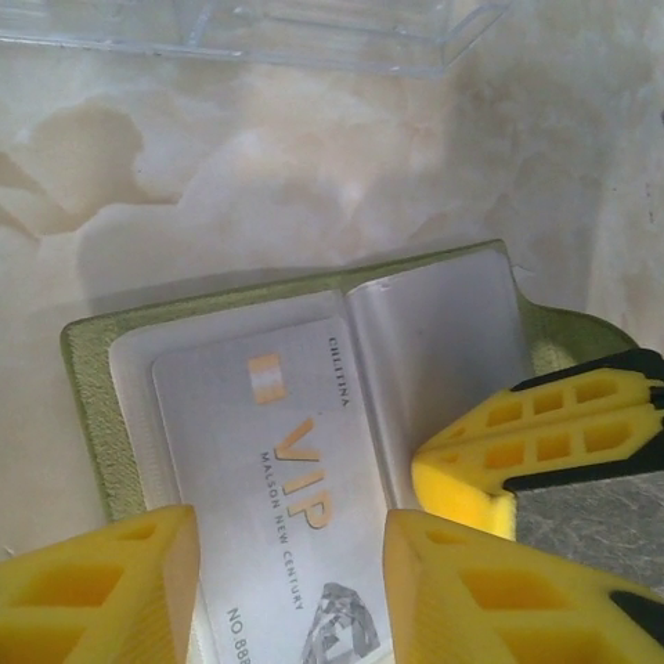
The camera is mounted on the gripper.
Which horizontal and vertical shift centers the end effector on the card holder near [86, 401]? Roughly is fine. left 5 cm, then up 1 cm
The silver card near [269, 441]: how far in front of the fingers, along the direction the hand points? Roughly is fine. 4 cm
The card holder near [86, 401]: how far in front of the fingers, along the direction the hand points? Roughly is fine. 3 cm
